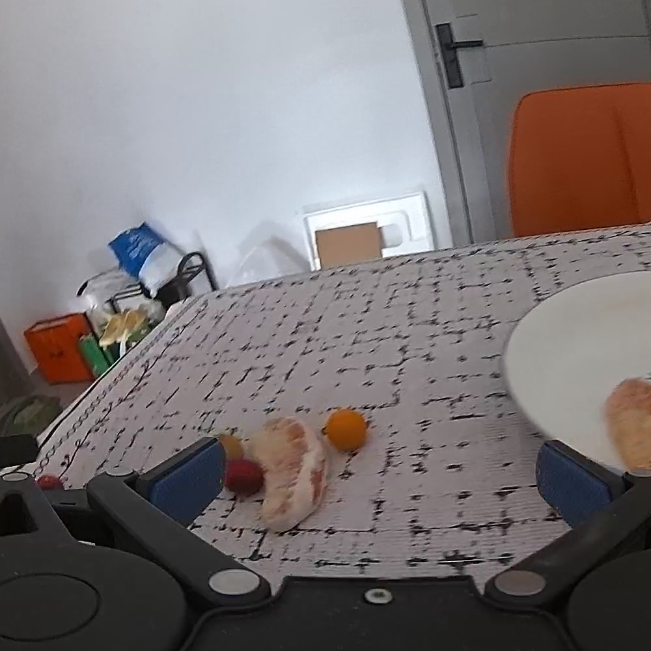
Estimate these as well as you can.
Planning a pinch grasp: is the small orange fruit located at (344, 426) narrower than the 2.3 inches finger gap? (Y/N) Y
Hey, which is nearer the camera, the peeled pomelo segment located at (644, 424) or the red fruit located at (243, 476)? I'd say the peeled pomelo segment.
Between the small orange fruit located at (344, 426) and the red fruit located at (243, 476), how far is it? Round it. It comes to 3 inches.
